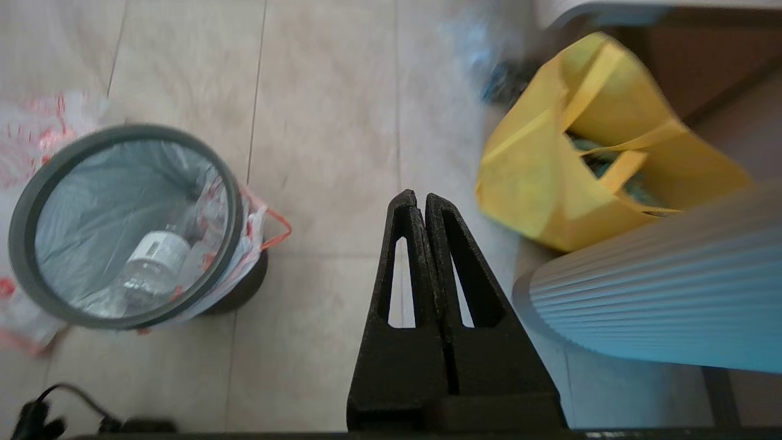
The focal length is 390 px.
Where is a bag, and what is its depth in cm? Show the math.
Pixel: (593, 98)
Edges: (529, 236), (667, 104)
Size in the image = √((667 − 529)² + (236 − 104)²) = 191 px
Real size ≈ 28.5 cm
Depth = focal length × real size / size in the image = 390 × 28.5 / 191 = 58.2 cm
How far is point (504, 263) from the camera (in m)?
0.773
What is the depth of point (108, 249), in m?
0.504
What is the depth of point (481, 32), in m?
0.816
